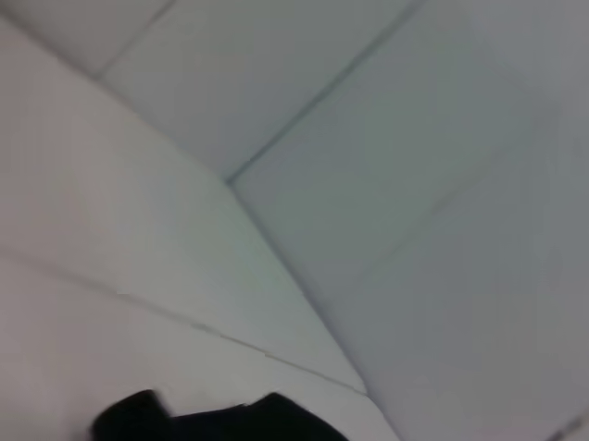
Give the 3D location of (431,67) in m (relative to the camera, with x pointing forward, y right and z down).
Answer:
(1.088, 0.260, -0.294)

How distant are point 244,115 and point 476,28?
1.528 feet

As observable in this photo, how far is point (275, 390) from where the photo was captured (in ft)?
1.92

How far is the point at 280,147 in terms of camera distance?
3.930 ft

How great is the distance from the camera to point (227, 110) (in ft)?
3.60

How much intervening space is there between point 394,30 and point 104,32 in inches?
22.39

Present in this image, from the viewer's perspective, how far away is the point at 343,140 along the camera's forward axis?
1127 mm

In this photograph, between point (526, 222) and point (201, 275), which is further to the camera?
point (526, 222)

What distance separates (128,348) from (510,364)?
625 mm

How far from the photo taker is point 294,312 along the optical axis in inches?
34.74

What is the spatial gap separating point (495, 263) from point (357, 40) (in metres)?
0.53

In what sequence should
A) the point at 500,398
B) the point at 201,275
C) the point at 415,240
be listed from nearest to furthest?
the point at 201,275 < the point at 500,398 < the point at 415,240

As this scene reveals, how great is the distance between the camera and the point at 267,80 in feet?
3.60

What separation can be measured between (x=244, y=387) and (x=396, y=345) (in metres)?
0.46

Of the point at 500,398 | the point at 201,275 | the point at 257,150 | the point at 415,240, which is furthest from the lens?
the point at 257,150

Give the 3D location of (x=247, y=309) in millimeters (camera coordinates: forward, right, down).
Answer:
(700, -58, 111)

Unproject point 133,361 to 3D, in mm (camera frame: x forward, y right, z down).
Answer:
(400, -114, 100)

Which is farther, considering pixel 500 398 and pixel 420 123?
pixel 420 123

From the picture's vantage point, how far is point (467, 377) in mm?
861

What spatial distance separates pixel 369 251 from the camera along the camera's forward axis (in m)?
1.02

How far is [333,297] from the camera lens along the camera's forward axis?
101.7 cm

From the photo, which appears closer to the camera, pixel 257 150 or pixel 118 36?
pixel 118 36

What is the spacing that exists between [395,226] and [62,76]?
588mm
